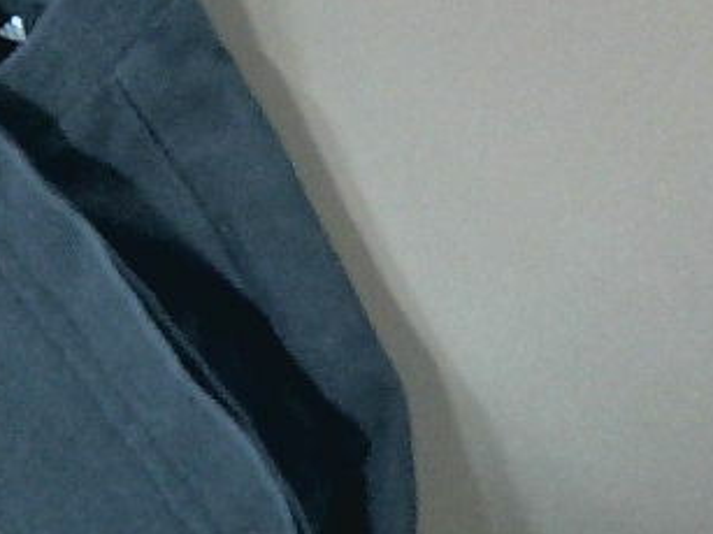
### Distance from point (279, 309) to point (463, 70)? Report lengths in cm. Roughly is fine. Reply in plain English.
The distance of point (463, 70) from point (279, 309) is about 5 centimeters.

### Find the depth of point (63, 56). Report lengths in cm. Roughly is fine. Reply in plain English.
Point (63, 56) lies at roughly 19 centimeters from the camera.

### Compute the depth of point (451, 514) in camera coordinates. Report lengths in cm. Roughly is fine. Reply in plain English.
Point (451, 514) appears at a camera distance of 16 centimeters.

### I'm checking: point (593, 249) further than 6.7 centimeters from the camera? True or false?
True

### Estimate the camera's range to point (463, 70). Report lengths in cm. Roughly is fine. Reply in plain English.
The camera is separated from point (463, 70) by 18 centimeters.

### Does point (672, 449) sit beyond the 6.6 centimeters mark from the camera? True or false?
True

### Is the camera more than 30 centimeters away from point (279, 309)? True or false?
False

### Check: point (646, 45) nearer than 8 centimeters to camera? True or false?
False

